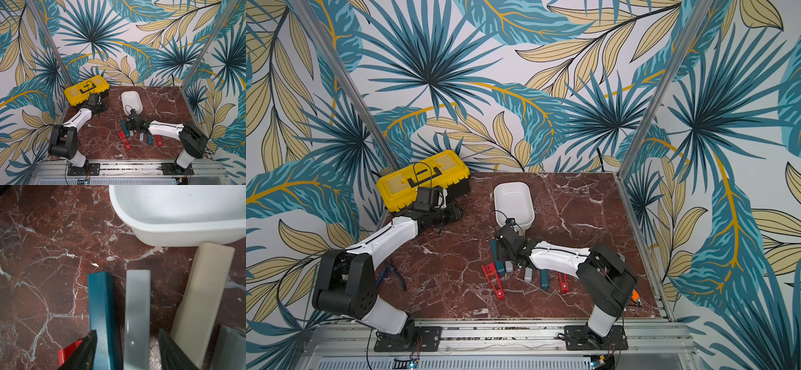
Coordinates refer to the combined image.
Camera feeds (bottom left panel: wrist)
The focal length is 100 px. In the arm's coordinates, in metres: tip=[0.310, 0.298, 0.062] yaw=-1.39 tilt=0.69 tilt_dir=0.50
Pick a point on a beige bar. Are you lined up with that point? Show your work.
Beige bar: pixel (205, 297)
Where the gripper would land if it went straight down: (131, 330)
Offset right in the picture ≈ 0.070 m
Offset up in the picture ≈ 0.034 m
Picture right, in the arm's axes = (cos(yaw), sin(yaw)) = (cos(-1.39), sin(-1.39)) = (0.180, -0.984)
Picture up, in the arm's axes = (-sin(yaw), cos(yaw)) = (0.984, 0.180)
Move = offset right × picture right + offset up × picture up = 0.070 × (0.180, -0.984) + 0.034 × (0.984, 0.180) = (0.046, -0.063) m
New position = tip + move = (0.310, 0.298) + (0.046, -0.063) = (0.356, 0.235) m
Length of the move = √(0.046² + (-0.063)²) = 0.078 m
Lined up (within 0.02 m)? 0.078 ≥ 0.02, so no
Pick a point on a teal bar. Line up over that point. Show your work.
Teal bar: pixel (101, 305)
Where the gripper would land if it went straight down: (131, 330)
Offset right in the picture ≈ -0.037 m
Offset up in the picture ≈ 0.024 m
Picture right, in the arm's axes = (cos(yaw), sin(yaw)) = (cos(-1.39), sin(-1.39)) = (0.180, -0.984)
Picture up, in the arm's axes = (-sin(yaw), cos(yaw)) = (0.984, 0.180)
Move = offset right × picture right + offset up × picture up = -0.037 × (0.180, -0.984) + 0.024 × (0.984, 0.180) = (0.017, 0.041) m
New position = tip + move = (0.310, 0.298) + (0.017, 0.041) = (0.327, 0.339) m
Length of the move = √(0.017² + 0.041²) = 0.044 m
Lined up before moving (within 0.02 m)? 0.044 ≥ 0.02, so no
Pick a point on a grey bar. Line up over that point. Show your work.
Grey bar: pixel (137, 310)
Where the gripper would land if it went straight down: (131, 330)
Offset right in the picture ≈ 0.007 m
Offset up in the picture ≈ 0.020 m
Picture right, in the arm's axes = (cos(yaw), sin(yaw)) = (cos(-1.39), sin(-1.39)) = (0.180, -0.984)
Picture up, in the arm's axes = (-sin(yaw), cos(yaw)) = (0.984, 0.180)
Move = offset right × picture right + offset up × picture up = 0.007 × (0.180, -0.984) + 0.020 × (0.984, 0.180) = (0.021, -0.003) m
New position = tip + move = (0.310, 0.298) + (0.021, -0.003) = (0.331, 0.295) m
Length of the move = √(0.021² + (-0.003)²) = 0.021 m
Lined up before moving (within 0.02 m)? 0.021 ≥ 0.02, so no
